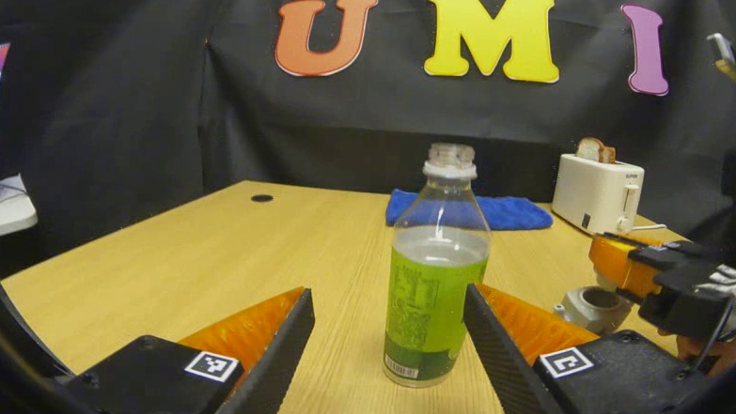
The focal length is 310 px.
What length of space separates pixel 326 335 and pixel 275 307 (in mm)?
151

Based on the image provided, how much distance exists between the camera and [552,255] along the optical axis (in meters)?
0.40

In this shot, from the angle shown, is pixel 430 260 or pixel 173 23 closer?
pixel 430 260

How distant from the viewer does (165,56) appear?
598 mm

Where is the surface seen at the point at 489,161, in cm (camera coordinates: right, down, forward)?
(28.1, -11.4, 64.9)

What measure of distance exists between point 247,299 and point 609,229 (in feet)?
1.95

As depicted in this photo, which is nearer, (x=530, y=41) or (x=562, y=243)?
(x=562, y=243)

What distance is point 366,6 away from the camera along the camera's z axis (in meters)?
0.62

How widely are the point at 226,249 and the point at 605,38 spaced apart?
100.7 centimetres

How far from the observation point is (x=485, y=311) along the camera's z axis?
0.12 metres

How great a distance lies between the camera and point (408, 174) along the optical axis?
70.7cm

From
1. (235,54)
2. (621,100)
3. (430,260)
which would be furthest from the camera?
(235,54)

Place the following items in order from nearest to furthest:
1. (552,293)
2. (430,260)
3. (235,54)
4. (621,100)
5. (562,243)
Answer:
(430,260)
(552,293)
(562,243)
(621,100)
(235,54)

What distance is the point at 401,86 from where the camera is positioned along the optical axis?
64.8cm

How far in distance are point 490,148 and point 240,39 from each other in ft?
2.56

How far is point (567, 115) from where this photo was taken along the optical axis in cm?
57.5

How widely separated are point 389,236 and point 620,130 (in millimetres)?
688

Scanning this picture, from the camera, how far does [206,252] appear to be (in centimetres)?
38.6

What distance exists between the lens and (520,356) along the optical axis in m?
0.08

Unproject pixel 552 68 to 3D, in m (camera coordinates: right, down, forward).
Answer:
(0.443, -0.367, 0.549)

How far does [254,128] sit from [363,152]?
32.1 centimetres

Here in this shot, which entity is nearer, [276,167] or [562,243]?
[562,243]

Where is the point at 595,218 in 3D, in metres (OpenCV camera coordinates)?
(0.421, 0.039, 0.445)
